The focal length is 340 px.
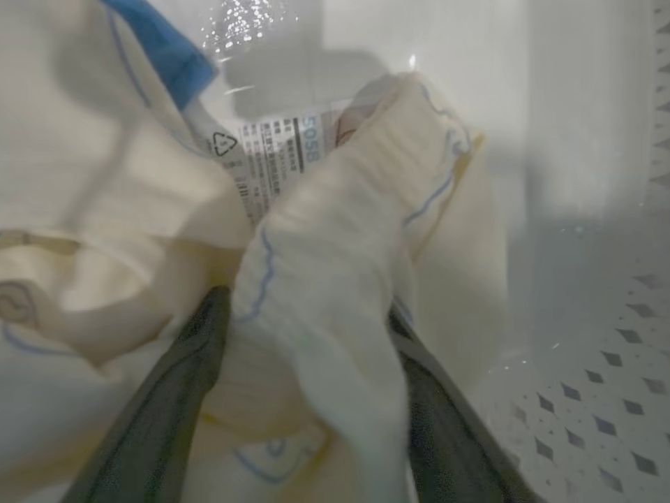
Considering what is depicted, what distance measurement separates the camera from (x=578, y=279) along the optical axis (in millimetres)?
184

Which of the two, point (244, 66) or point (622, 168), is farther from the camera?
point (622, 168)

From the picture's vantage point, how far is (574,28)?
13.5 centimetres

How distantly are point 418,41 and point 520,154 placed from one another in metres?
0.067

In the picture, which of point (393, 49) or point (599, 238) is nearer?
point (393, 49)

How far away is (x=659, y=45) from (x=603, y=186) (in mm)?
62

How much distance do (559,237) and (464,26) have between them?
0.107 meters

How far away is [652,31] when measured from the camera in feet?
0.464

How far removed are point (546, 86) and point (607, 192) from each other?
62mm

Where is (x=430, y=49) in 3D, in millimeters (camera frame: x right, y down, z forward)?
(36, -76, 129)

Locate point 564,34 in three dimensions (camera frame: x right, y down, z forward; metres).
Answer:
(0.090, -0.085, 0.136)

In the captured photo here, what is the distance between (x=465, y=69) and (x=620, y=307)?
0.505ft

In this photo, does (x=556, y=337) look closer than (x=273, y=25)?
No

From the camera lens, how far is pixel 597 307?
19.1cm

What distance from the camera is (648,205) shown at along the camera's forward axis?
0.173 metres

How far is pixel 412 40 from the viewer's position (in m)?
0.127

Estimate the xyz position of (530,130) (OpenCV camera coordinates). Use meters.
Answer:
(0.082, -0.051, 0.150)

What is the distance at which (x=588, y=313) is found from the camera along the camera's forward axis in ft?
0.631

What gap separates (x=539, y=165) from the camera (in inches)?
6.21

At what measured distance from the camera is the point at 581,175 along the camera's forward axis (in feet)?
0.531

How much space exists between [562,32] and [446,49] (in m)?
0.049
